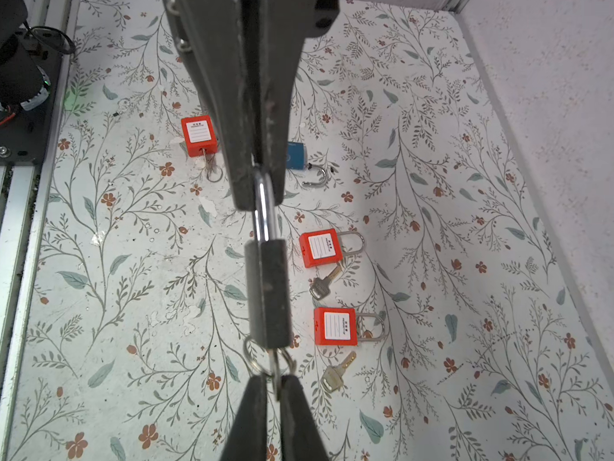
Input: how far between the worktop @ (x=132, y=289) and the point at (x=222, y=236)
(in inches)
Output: 4.6 in
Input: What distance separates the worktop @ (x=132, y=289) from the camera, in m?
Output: 0.306 m
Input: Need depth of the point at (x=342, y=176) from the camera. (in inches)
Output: 17.0 in
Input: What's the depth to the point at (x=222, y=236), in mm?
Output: 354 mm
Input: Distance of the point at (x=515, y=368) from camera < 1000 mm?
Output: yep
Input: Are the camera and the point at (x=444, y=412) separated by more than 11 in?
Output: yep
